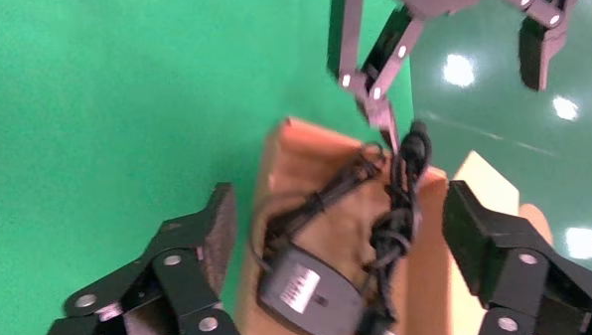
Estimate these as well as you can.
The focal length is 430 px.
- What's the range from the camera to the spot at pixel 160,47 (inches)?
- 15.9 inches or so.
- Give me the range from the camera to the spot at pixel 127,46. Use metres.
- Approximately 0.390 metres.
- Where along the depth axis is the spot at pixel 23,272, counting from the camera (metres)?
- 0.300 metres or so.
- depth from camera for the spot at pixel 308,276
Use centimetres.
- 33.7 centimetres, roughly.
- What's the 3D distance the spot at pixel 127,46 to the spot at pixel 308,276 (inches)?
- ~10.0 inches
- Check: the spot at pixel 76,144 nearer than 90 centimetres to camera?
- Yes.
